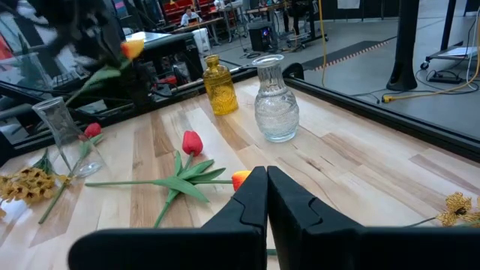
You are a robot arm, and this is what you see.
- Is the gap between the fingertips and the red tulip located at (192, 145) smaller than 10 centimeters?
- No
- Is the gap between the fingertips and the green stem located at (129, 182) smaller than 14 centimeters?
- No
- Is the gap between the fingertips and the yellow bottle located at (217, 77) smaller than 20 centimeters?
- No
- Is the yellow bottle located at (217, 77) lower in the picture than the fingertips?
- No
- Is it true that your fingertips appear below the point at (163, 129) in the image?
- Yes
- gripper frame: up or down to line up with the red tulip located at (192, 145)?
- Down
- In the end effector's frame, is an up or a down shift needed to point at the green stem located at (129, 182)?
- Down
